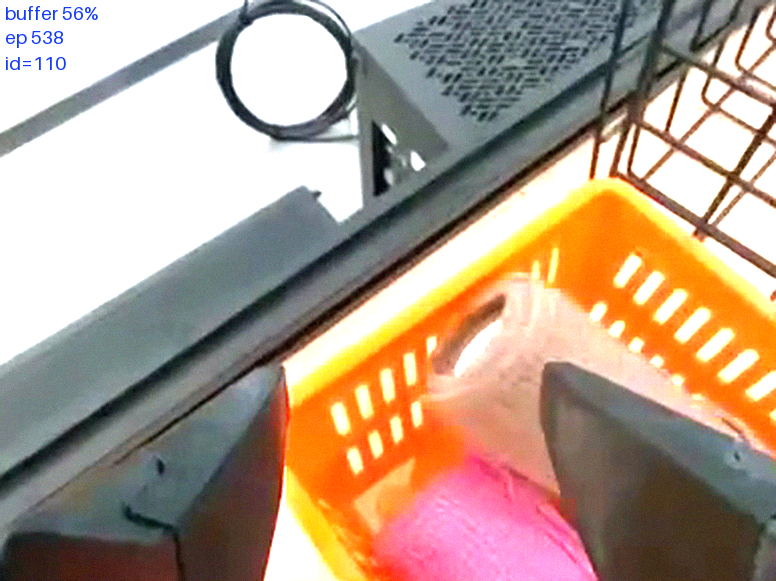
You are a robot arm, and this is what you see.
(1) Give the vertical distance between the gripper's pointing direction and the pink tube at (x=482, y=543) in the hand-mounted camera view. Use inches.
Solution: 1.7 down
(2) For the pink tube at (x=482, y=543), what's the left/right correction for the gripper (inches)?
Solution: 0.6 to the right
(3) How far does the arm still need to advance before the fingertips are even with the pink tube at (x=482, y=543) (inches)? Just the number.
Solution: 0.5
